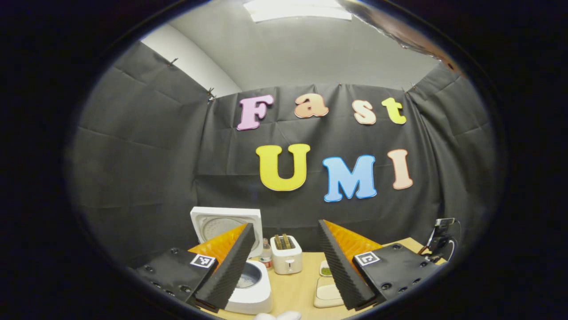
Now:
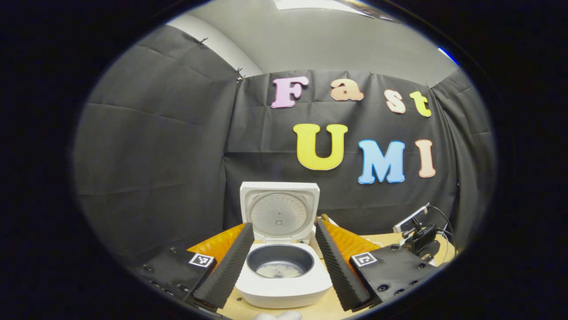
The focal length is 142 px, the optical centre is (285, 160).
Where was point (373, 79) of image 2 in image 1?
[341, 90]
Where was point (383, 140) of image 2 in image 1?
[350, 155]
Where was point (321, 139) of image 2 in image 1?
[283, 160]
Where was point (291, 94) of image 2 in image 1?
[255, 115]
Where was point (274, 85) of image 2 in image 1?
[241, 105]
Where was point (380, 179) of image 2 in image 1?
[349, 196]
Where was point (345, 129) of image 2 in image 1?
[307, 148]
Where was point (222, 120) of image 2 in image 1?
[193, 143]
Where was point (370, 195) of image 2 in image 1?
[339, 212]
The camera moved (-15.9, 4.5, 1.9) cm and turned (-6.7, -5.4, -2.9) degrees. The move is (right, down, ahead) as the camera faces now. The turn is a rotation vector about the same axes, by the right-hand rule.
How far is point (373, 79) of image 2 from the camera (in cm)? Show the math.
Same point in image 1: (341, 90)
Lens distortion: too large to triangulate
Depth by eye ≈ 84.9 cm
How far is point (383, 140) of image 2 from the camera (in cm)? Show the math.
Same point in image 1: (350, 155)
Lens distortion: too large to triangulate
Depth by eye ≈ 79.6 cm
